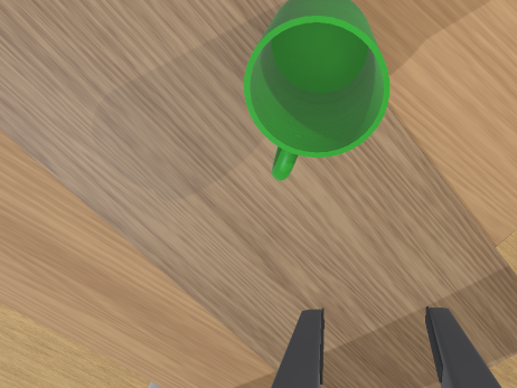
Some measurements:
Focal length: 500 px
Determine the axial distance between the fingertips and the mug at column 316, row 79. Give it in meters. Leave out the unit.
0.218
